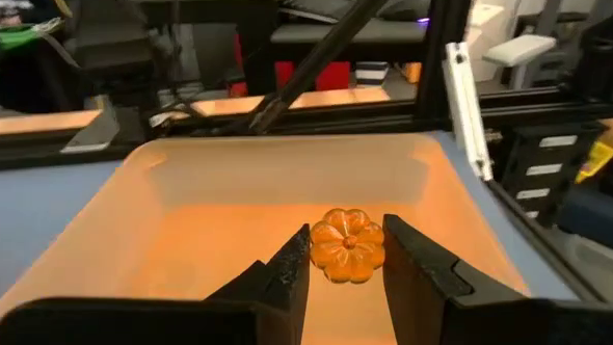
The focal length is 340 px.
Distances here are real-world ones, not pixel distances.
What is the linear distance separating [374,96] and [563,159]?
0.907ft

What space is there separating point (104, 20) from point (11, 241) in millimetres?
219

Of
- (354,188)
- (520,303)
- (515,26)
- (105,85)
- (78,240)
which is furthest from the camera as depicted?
(515,26)

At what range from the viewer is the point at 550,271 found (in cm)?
24.7

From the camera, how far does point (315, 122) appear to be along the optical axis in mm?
435

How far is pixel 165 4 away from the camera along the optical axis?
1.954 feet

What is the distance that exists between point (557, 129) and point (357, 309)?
0.395 m

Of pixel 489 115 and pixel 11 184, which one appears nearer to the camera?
pixel 11 184

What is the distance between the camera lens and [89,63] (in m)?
0.316

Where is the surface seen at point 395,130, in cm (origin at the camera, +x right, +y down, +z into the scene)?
(11.0, -5.2, 42.1)

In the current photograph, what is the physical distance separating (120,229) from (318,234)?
20.4cm

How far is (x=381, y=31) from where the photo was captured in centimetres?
67.4

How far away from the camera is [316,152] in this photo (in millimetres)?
298

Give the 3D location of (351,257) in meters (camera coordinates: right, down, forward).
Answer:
(0.012, 0.022, 0.088)

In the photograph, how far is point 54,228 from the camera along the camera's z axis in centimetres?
30.4

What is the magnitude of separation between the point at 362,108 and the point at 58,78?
5.859 ft

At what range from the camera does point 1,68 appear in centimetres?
154.9

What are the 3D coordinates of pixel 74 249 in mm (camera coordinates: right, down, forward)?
(-139, 46, 197)

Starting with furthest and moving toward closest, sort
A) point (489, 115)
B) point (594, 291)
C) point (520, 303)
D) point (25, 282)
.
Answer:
point (489, 115) > point (594, 291) > point (25, 282) > point (520, 303)

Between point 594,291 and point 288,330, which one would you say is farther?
point 594,291

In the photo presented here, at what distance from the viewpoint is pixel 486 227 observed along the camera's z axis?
0.615 feet

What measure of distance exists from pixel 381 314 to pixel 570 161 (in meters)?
0.417

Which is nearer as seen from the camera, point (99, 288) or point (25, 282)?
point (25, 282)
